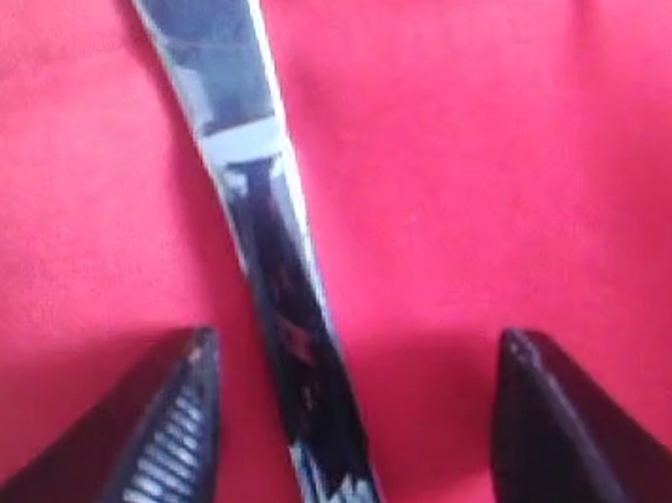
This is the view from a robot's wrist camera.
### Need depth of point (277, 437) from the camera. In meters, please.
0.129 m or so.

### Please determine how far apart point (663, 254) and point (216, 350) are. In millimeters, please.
roughly 61 mm

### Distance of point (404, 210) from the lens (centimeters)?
That's 12.3 cm.

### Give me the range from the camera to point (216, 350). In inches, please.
Estimated at 4.7 in.

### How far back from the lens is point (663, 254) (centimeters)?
It's roughly 12.7 cm from the lens.

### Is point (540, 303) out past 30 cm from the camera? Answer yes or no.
no

